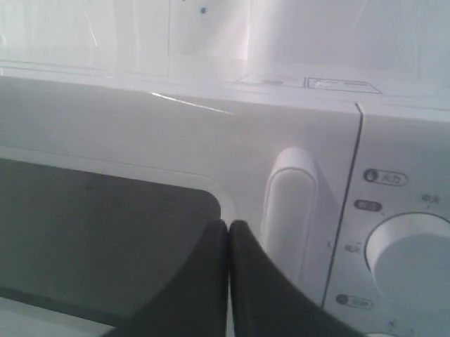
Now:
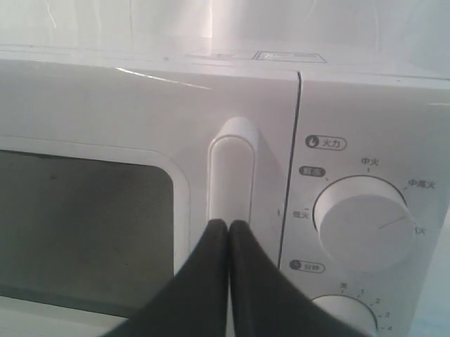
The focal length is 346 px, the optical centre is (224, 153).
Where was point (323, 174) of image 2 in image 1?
[380, 209]
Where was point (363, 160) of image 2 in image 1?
[423, 197]
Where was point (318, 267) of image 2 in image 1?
[366, 304]
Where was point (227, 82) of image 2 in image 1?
[286, 112]
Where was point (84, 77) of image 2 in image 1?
[145, 102]
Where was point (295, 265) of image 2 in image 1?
[342, 299]
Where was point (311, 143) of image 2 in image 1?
[369, 177]
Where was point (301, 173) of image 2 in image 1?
[356, 206]
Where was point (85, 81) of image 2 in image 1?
[146, 106]
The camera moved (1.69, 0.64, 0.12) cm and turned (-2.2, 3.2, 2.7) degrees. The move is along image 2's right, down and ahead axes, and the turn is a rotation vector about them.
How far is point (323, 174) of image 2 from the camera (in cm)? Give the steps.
In image 1: (380, 209)
Lens distortion: small
Without the rotation = (380, 209) rotated by (2.2, -3.2, -2.7) degrees = (359, 188)
Shift in x = 359 - 323 = 36 px
Pixels from centre = 359 - 224 = 135 px
Depth = (focal length * move right - pixels from centre * move ahead) / shift = (346 * 1.69 - 135 * 0.12) / 36 = (584.74 - 16.2) / 36 = 568.54 / 36 = 15.8 cm
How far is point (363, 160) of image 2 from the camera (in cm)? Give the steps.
In image 1: (423, 197)
Lens distortion: small
Without the rotation = (423, 197) rotated by (2.2, -3.2, -2.7) degrees = (399, 174)
Shift in x = 399 - 363 = 36 px
Pixels from centre = 399 - 224 = 175 px
Depth = (focal length * move right - pixels from centre * move ahead) / shift = (346 * 1.69 - 175 * 0.12) / 36 = (584.74 - 21) / 36 = 563.74 / 36 = 15.7 cm
